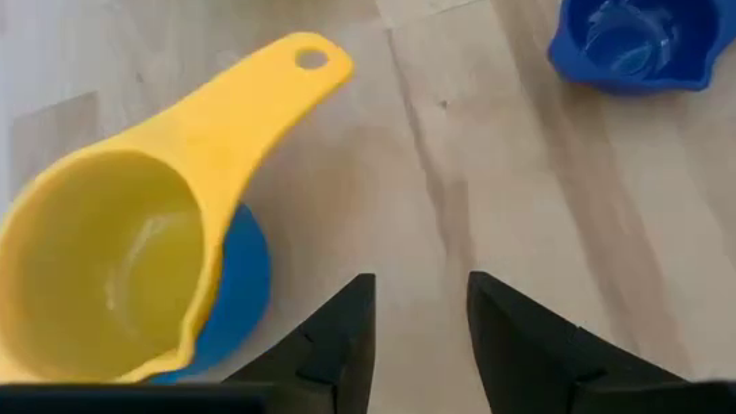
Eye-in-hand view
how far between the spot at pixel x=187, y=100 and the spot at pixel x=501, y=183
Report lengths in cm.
11.2
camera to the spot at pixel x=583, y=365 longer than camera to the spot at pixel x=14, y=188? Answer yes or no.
no
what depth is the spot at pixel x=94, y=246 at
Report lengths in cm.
16.0
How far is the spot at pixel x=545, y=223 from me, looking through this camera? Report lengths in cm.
15.7
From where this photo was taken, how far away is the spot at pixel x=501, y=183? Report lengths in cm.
16.4
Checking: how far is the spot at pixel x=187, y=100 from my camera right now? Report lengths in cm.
14.2
